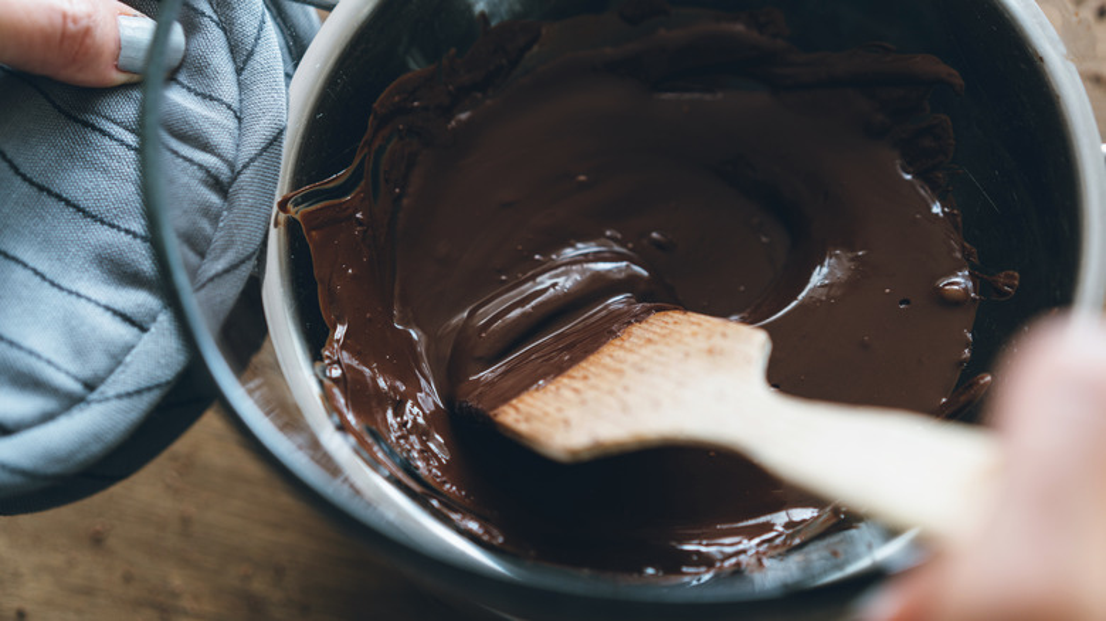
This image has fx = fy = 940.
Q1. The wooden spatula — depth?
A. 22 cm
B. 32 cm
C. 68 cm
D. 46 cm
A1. A. 22 cm

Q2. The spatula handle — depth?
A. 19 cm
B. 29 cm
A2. A. 19 cm

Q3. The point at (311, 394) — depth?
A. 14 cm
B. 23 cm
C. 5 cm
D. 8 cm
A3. B. 23 cm

